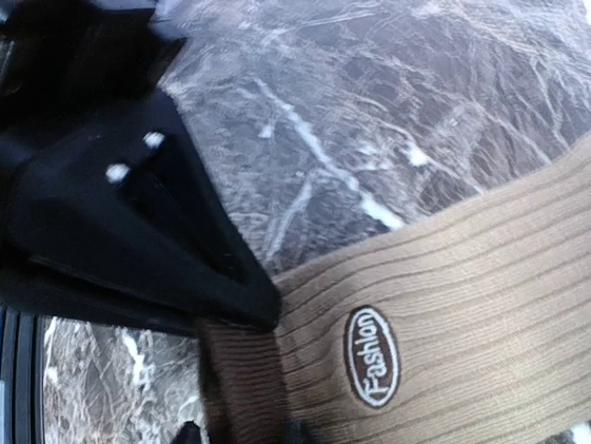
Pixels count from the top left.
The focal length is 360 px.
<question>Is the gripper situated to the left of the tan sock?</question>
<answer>Yep.</answer>
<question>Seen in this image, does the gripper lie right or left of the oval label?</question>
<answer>Left.</answer>
